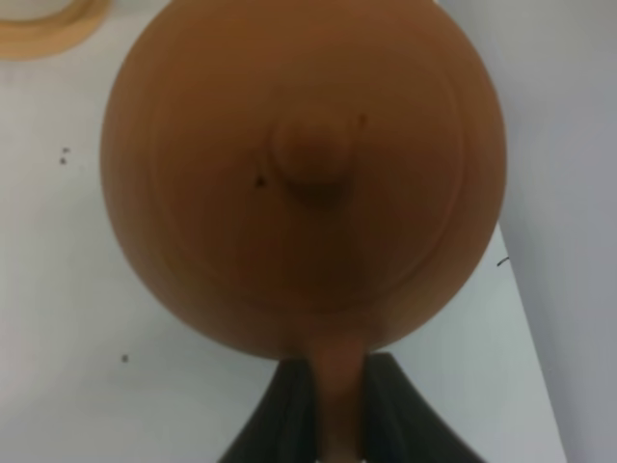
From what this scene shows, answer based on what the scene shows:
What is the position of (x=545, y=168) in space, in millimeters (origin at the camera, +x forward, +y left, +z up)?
(334, -136, 38)

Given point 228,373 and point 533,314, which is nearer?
point 228,373

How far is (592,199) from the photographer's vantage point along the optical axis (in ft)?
1.049

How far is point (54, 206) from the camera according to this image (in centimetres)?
18.8

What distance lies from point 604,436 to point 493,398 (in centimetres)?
9.4

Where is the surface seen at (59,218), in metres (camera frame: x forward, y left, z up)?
(0.189, 0.080, 0.005)

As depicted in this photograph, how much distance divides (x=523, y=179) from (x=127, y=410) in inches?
10.11

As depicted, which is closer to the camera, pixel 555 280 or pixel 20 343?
pixel 20 343

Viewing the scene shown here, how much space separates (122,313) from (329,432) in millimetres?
117

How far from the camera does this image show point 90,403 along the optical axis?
0.191 metres

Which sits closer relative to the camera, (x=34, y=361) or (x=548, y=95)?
(x=34, y=361)

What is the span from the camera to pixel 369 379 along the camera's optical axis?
102mm

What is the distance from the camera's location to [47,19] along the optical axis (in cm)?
17.9

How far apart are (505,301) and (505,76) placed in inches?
5.07

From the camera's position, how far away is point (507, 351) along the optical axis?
334mm

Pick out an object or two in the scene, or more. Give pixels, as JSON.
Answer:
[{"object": "lid knob", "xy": [309, 155]}, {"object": "thin handle", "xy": [335, 371]}]

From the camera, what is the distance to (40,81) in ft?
0.614

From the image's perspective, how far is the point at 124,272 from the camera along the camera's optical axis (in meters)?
0.201
